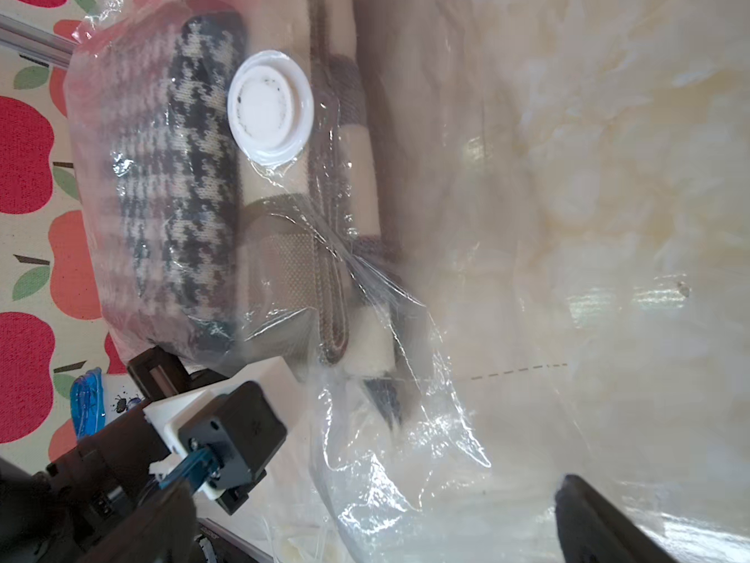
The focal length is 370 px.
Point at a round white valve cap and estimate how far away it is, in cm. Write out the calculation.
Position in the image: (269, 97)
Edge pixels: (227, 108), (312, 108)
Span in the image = 312 - 227 = 85 px
Physical span ~ 4.6 cm
Distance = focal length * physical span / span in the image = 370 * 4.6 / 85 = 20.0 cm
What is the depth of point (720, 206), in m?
0.168
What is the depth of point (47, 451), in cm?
61.5
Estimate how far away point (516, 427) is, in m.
0.227
